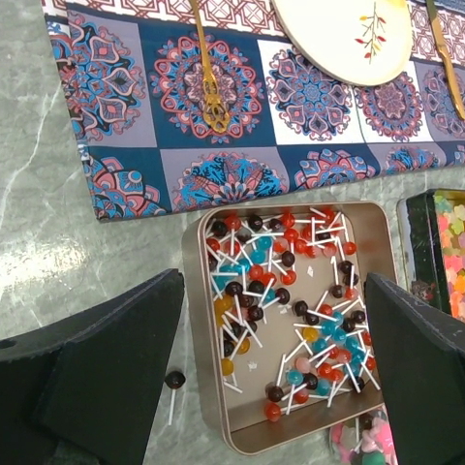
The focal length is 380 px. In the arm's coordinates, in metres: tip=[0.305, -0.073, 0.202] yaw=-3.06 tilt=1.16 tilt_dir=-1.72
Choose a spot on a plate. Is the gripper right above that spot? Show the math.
Plate: pixel (357, 41)
Spot straight below the gripper: (174, 299)
Offset right in the picture ≈ 0.188 m
Offset up in the picture ≈ 0.312 m
Picture right, in the arm's axes = (cos(yaw), sin(yaw)) = (cos(-3.06), sin(-3.06)) = (-0.997, -0.082)
Picture up, in the arm's axes = (-sin(yaw), cos(yaw)) = (0.082, -0.997)
Move = offset right × picture right + offset up × picture up = 0.188 × (-0.997, -0.082) + 0.312 × (0.082, -0.997) = (-0.162, -0.326) m
Goal = tip + move = (0.305, -0.073) + (-0.162, -0.326) = (0.143, -0.399) m
Distance to move = √((-0.162)² + (-0.326)²) = 0.364 m
Lined up (within 0.02 m)? 0.364 ≥ 0.02, so no
